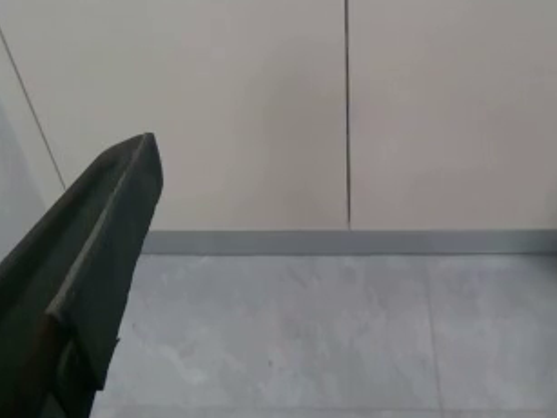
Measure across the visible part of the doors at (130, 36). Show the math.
True span ≈ 39.0 cm
Edges: (6, 36), (343, 36)
Span in pixels = 343 - 6 = 337 px
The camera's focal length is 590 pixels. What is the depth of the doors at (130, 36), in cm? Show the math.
Depth = focal length * true span / span in pixels = 590 * 39.0 / 337 = 68.3 cm
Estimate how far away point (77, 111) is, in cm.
74.5
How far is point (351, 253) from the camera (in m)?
1.004
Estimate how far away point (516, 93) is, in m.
0.737
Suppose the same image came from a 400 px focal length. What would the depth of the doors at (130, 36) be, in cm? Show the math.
Depth = focal length * true span / span in pixels = 400 * 39.0 / 337 = 46.3 cm
